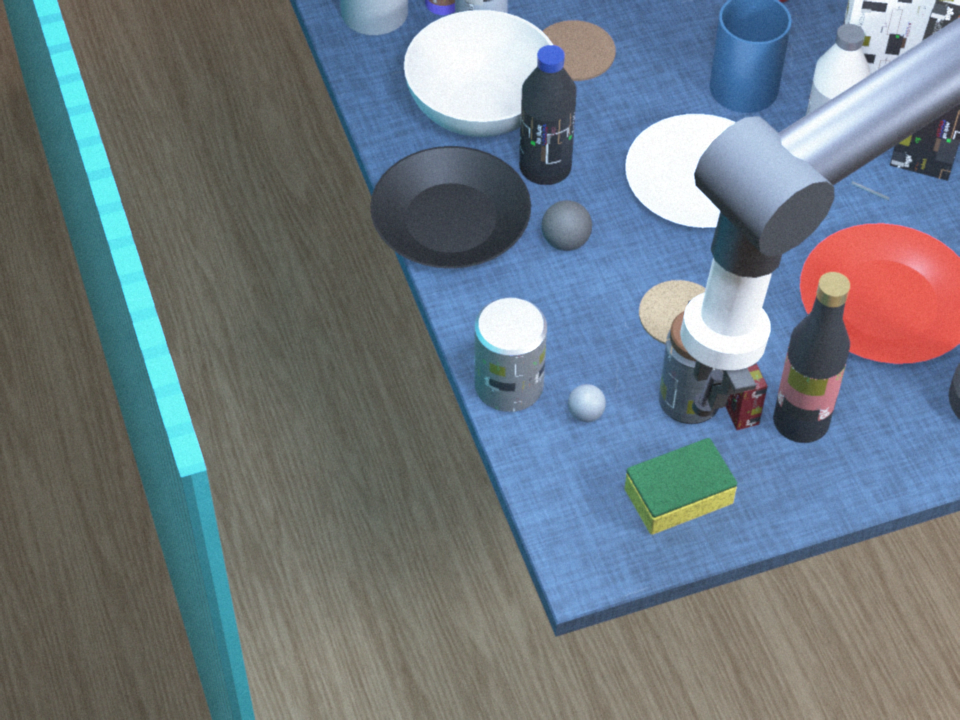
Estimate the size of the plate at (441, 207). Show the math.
True size ≈ 18.1 cm
Edges: (370, 207), (530, 207)
Size in the image = 530 - 370 = 160 px
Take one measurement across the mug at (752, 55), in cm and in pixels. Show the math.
True size ≈ 8.1 cm
Edges: (714, 50), (783, 60)
Size in the image = √((783 - 714)² + (60 - 50)²) = 70 px
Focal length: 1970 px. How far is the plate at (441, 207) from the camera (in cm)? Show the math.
Distance from the camera = focal length × true size / size in the image = 1970 × 18.1 / 160 = 222.9 cm
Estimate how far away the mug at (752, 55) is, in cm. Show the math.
Distance from the camera = focal length × true size / size in the image = 1970 × 8.1 / 70 = 228.0 cm
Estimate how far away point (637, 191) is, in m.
2.238
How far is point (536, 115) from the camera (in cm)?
218.3
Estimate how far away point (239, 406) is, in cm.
300.2
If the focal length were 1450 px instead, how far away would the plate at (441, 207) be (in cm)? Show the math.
Distance from the camera = focal length × true size / size in the image = 1450 × 18.1 / 160 = 164.0 cm
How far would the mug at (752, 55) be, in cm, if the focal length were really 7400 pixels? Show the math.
Distance from the camera = focal length × true size / size in the image = 7400 × 8.1 / 70 = 856.3 cm
